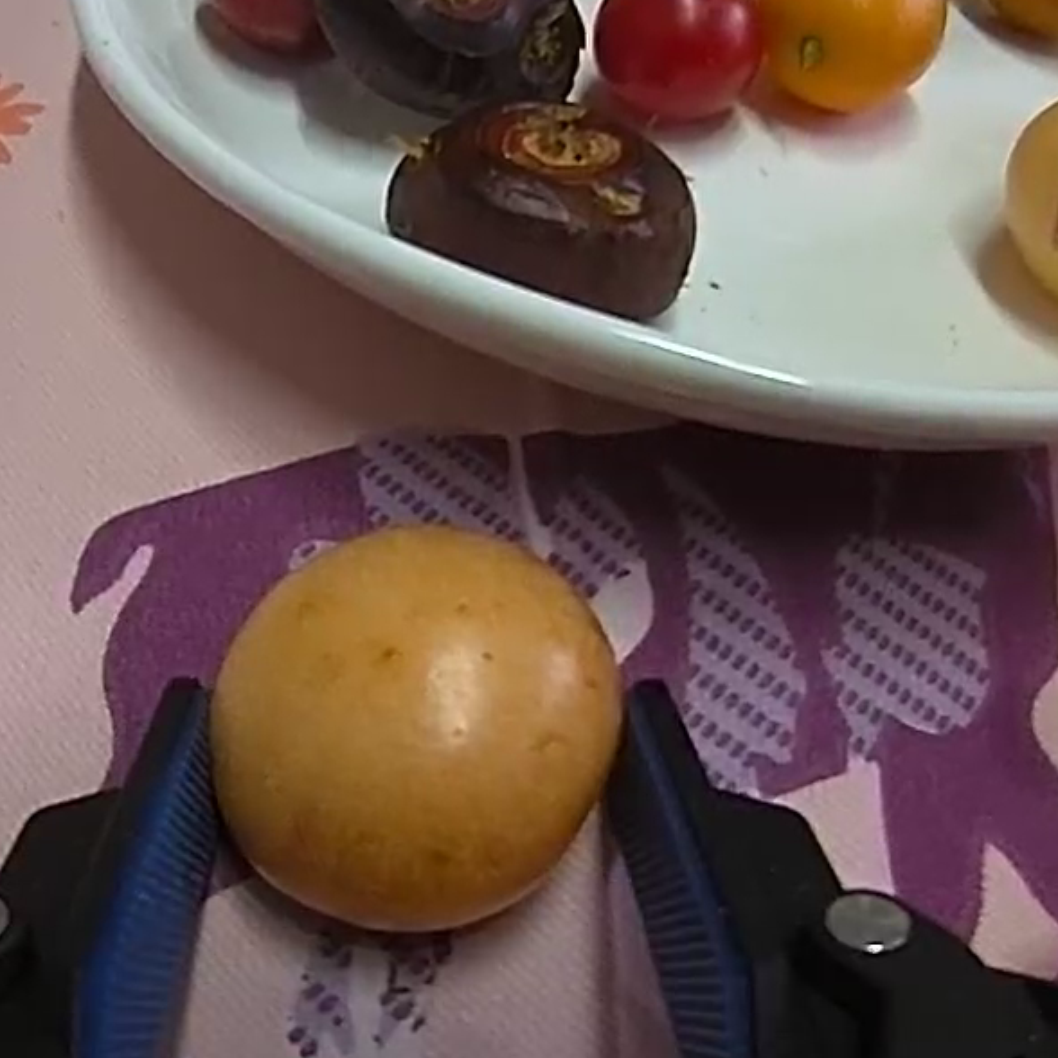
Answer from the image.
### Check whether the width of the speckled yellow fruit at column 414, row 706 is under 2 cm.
no

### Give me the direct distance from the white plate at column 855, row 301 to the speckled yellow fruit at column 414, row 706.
It's about 10.2 cm.

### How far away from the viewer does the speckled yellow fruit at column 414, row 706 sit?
10.2 cm.

